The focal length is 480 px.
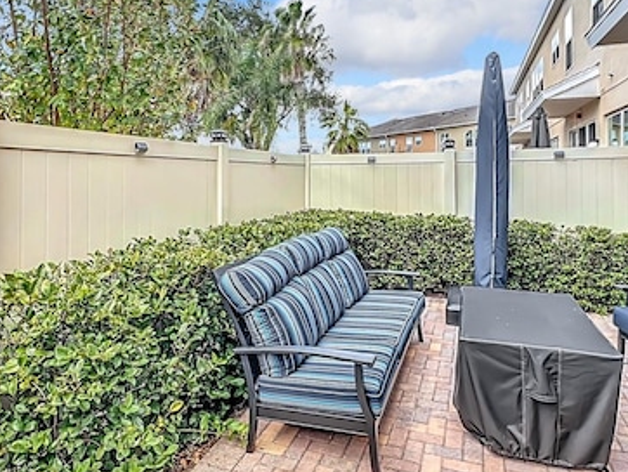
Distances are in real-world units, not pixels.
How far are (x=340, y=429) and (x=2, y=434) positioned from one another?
1772mm

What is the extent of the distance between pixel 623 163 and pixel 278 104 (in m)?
13.2

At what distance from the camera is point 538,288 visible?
6.22m

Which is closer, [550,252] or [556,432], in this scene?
[556,432]

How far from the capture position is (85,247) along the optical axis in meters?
3.30

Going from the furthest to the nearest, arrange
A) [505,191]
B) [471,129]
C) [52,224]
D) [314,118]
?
[471,129]
[314,118]
[505,191]
[52,224]

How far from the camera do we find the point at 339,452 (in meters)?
3.25

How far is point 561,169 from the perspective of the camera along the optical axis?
655 centimetres

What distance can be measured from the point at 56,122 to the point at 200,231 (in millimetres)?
1582

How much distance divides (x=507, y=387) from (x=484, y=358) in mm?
215

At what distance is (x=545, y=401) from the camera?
3059 mm

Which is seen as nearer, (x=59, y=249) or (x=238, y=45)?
(x=59, y=249)

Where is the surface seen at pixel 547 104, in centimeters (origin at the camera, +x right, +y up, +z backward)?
(540, 311, -1118)

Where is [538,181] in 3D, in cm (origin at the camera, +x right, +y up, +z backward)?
(305, 79, -668)

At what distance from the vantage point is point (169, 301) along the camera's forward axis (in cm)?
298

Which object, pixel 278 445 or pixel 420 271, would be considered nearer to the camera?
pixel 278 445

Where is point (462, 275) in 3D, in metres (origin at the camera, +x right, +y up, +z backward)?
(1.96, -0.47, -6.60)

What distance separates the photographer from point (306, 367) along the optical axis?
325 cm

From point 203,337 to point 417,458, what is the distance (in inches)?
60.6

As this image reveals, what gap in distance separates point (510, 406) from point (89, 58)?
386cm

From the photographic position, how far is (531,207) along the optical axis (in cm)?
674

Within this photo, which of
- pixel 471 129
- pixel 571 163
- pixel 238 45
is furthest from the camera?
pixel 471 129

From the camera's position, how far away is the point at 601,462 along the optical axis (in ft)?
10.1
